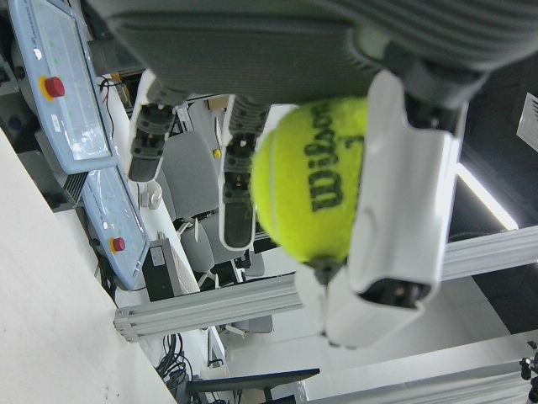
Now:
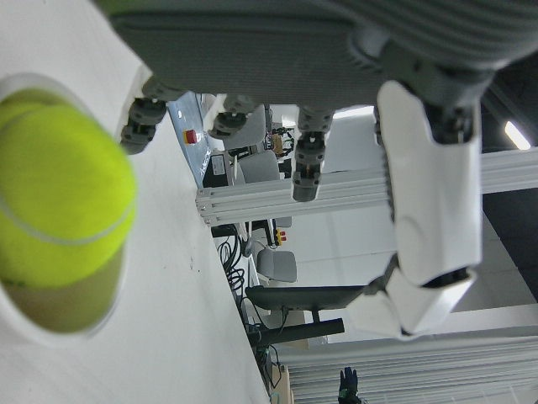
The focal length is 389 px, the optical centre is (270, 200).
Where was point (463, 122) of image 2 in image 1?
on the gripper
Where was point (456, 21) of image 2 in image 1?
on the gripper
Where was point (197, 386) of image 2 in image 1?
out of view
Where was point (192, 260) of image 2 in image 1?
[109, 387]
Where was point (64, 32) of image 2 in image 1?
out of view
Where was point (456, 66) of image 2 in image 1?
on the gripper
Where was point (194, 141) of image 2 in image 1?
[122, 249]
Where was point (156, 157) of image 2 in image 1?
[57, 304]
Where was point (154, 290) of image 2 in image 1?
out of view
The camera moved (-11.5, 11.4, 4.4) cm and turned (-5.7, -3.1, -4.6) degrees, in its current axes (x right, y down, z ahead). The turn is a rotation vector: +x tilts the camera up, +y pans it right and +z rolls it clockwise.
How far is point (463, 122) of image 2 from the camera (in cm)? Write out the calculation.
Same point in image 1: it moves with the camera, so can't triangulate
Depth ≈ 7.3 cm
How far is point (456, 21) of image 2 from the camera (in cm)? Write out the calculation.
Same point in image 1: it moves with the camera, so can't triangulate
Depth ≈ 5.8 cm
